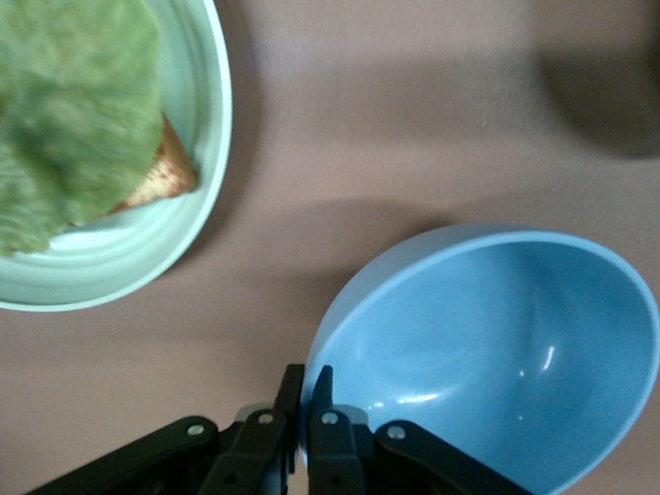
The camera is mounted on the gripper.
Guess how far the point at 547,286 is from the lens.
1: 165 mm
2: 30 mm
3: 53 mm
4: 93 mm

1

Please tell me the depth of the point at 294,64 as seen from the camera.
1: 171 mm
2: 317 mm

1

Depth reading at the blue bowl at 495,351?
1: 402 mm
2: 865 mm
3: 1863 mm
4: 187 mm

4

